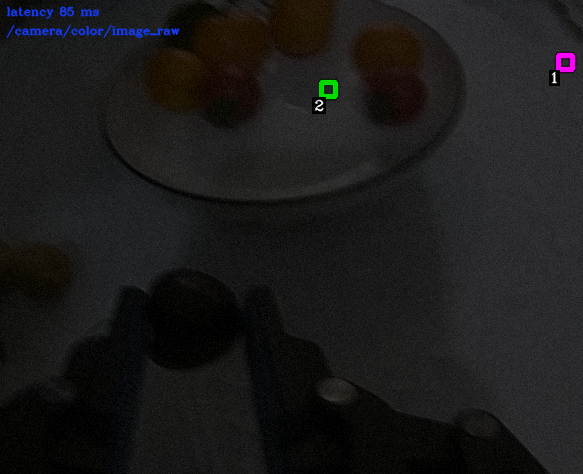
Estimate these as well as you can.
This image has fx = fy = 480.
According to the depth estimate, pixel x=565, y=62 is 25 centimetres from the camera.
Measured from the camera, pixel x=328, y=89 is 24 centimetres away.
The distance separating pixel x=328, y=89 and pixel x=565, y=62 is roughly 16 centimetres.
